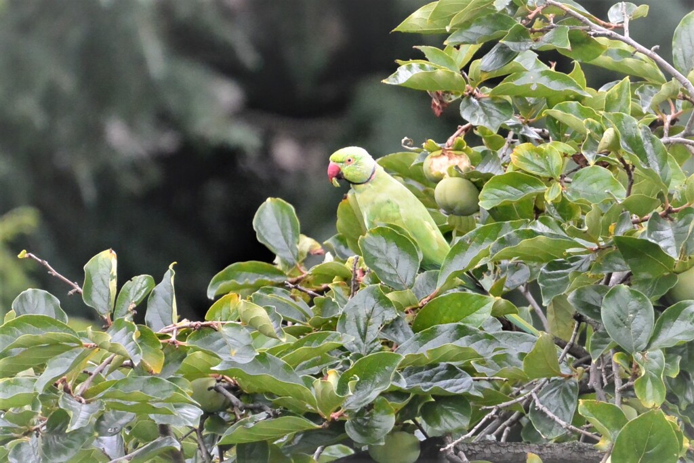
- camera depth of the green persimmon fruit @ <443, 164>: 1157 millimetres
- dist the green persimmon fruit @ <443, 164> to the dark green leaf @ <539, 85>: 128 millimetres
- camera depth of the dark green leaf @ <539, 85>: 1140 millimetres
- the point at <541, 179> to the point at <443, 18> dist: 189 millimetres
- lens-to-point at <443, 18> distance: 1087 millimetres
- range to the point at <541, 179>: 1051 millimetres
